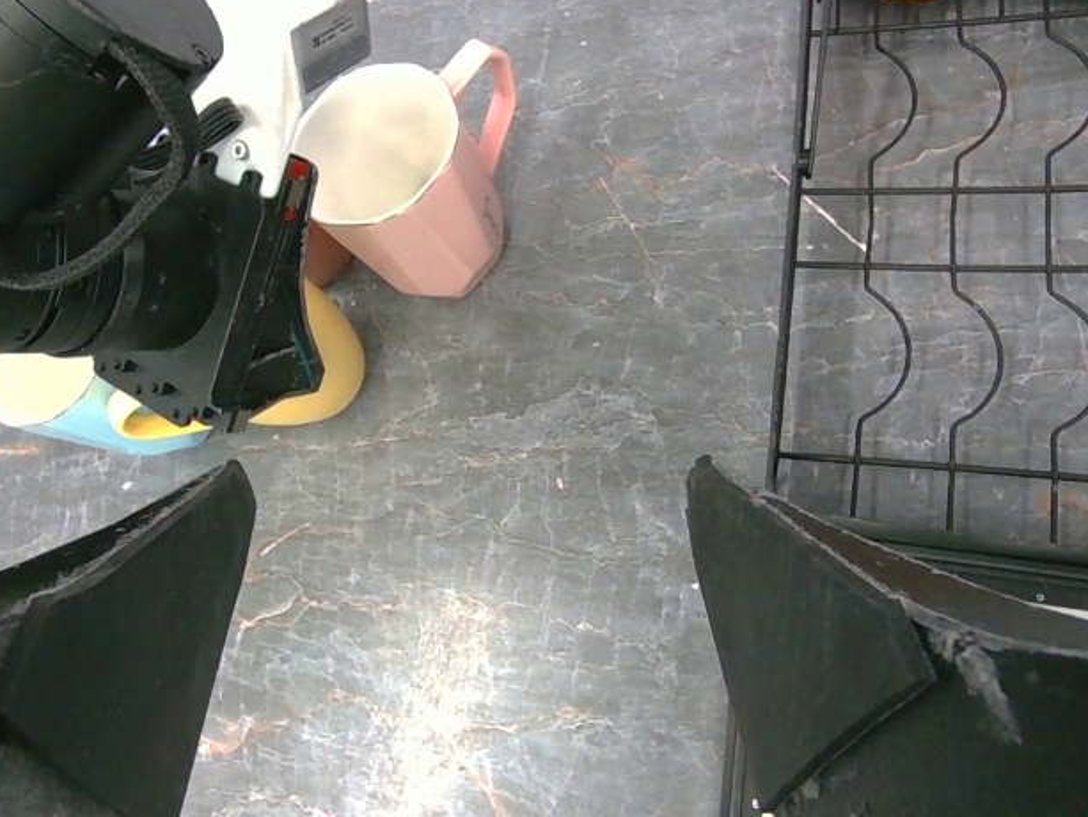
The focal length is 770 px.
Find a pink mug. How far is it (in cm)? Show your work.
Location: (382, 155)
Edge pixels: (390, 281), (410, 64)
Apparent size = √((410 - 390)² + (281 - 64)²) = 218 px
Physical size ≈ 9.9 cm
Distance = focal length · physical size / apparent size = 770 · 9.9 / 218 = 35.0 cm
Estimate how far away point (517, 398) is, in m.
0.404
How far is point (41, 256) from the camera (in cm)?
19.0
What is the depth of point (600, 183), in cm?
42.4
